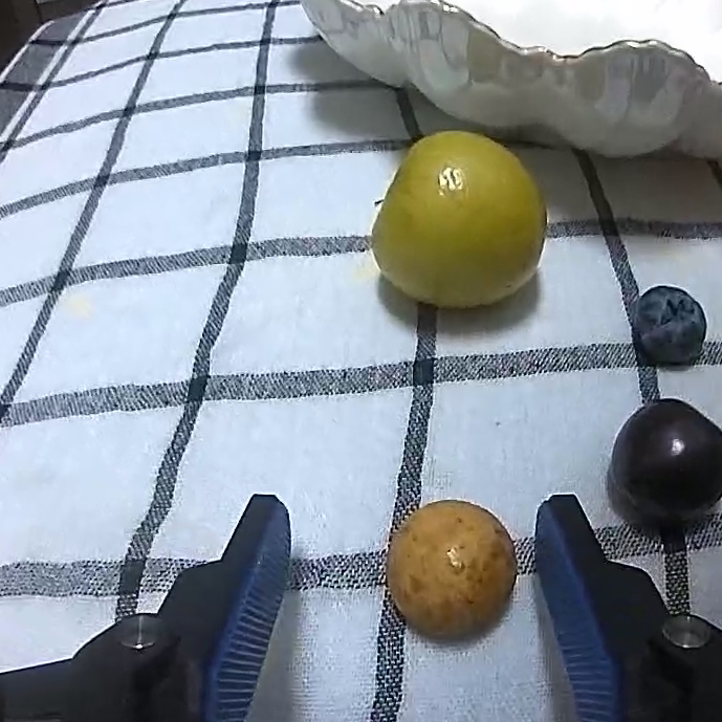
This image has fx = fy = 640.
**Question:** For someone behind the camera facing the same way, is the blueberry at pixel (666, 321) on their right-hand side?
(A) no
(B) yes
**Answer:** B

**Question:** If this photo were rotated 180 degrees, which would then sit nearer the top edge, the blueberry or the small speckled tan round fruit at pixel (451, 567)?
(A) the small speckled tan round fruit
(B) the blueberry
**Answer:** A

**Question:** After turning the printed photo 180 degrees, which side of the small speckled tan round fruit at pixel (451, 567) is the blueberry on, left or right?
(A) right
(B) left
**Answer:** B

